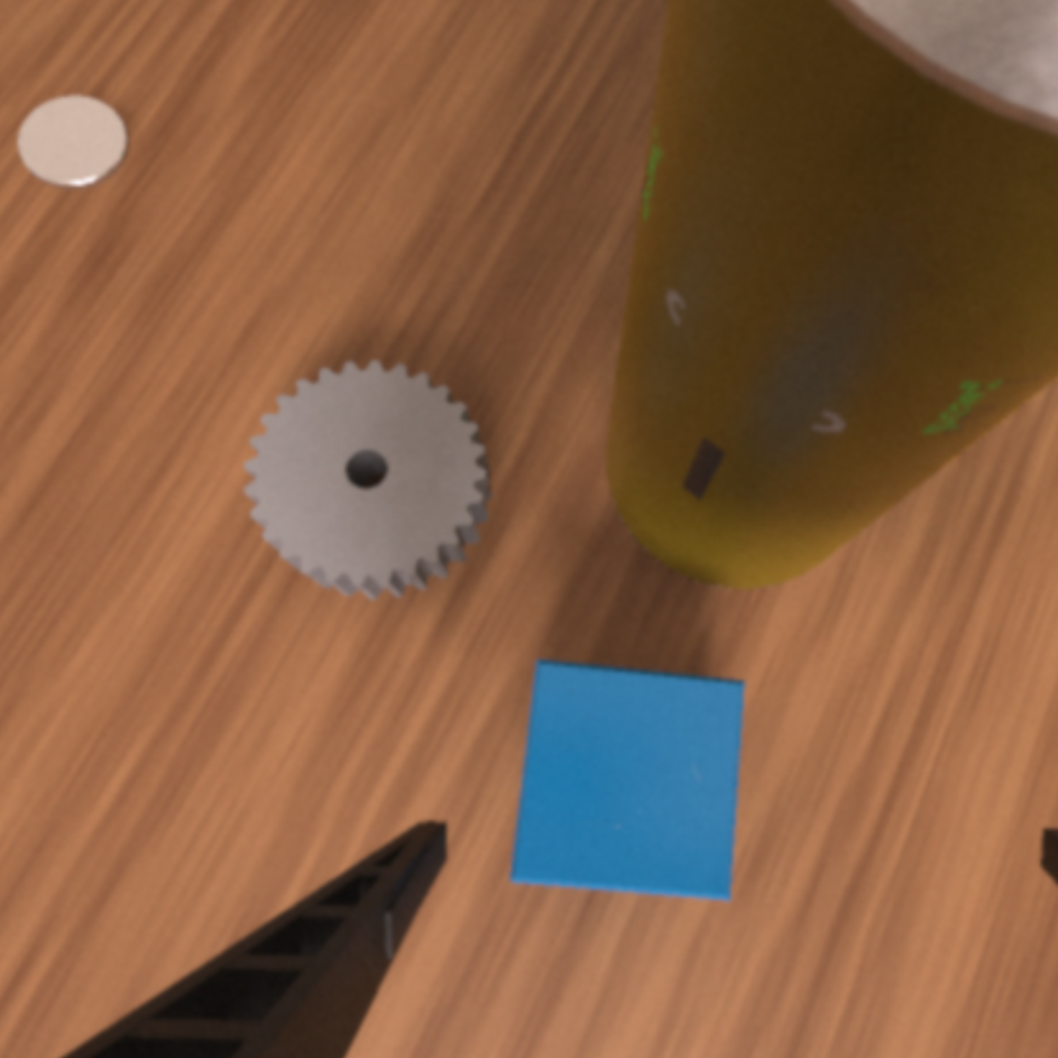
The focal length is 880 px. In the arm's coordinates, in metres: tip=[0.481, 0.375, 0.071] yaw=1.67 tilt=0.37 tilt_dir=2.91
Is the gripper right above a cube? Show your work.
Cube: at (629, 780)
Going straight down, the gripper lands at: (730, 838)
Error right in the image ≈ -0.015 m
Error up in the image ≈ 0.008 m
Image right, in the arm's axes = (cos(yaw), sin(yaw)) = (cos(1.67), sin(1.67)) = (-0.099, 0.995)
Image up, in the arm's axes = (-sin(yaw), cos(yaw)) = (-0.995, -0.099)
Move = error right × image right + error up × image up = -0.015 × (-0.099, 0.995) + 0.008 × (-0.995, -0.099) = (-0.006, -0.016) m
Goal = tip + move = (0.481, 0.375) + (-0.006, -0.016) = (0.475, 0.359) m
Distance to move = √((-0.006)² + (-0.016)²) = 0.017 m
Lined up (within 0.02 m)? 0.017 < 0.02, so yes
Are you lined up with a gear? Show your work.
Gear: at (356, 448)
Going straight down, the gripper lands at: (730, 838)
Error right in the image ≈ -0.064 m
Error up in the image ≈ 0.067 m
Image right, in the arm's axes = (cos(yaw), sin(yaw)) = (cos(1.67), sin(1.67)) = (-0.099, 0.995)
Image up, in the arm's axes = (-sin(yaw), cos(yaw)) = (-0.995, -0.099)
Move = error right × image right + error up × image up = -0.064 × (-0.099, 0.995) + 0.067 × (-0.995, -0.099) = (-0.060, -0.070) m
Goal = tip + move = (0.481, 0.375) + (-0.060, -0.070) = (0.421, 0.305) m
Distance to move = √((-0.060)² + (-0.070)²) = 0.092 m
Lined up (within 0.02 m)? 0.092 ≥ 0.02, so no
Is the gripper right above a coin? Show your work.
Coin: at (72, 141)
Going straight down, the gripper lands at: (730, 838)
Error right in the image ≈ -0.129 m
Error up in the image ≈ 0.135 m
Image right, in the arm's axes = (cos(yaw), sin(yaw)) = (cos(1.67), sin(1.67)) = (-0.099, 0.995)
Image up, in the arm's axes = (-sin(yaw), cos(yaw)) = (-0.995, -0.099)
Move = error right × image right + error up × image up = -0.129 × (-0.099, 0.995) + 0.135 × (-0.995, -0.099) = (-0.122, -0.142) m
Goal = tip + move = (0.481, 0.375) + (-0.122, -0.142) = (0.359, 0.233) m
Distance to move = √((-0.122)² + (-0.142)²) = 0.187 m
Lined up (within 0.02 m)? 0.187 ≥ 0.02, so no
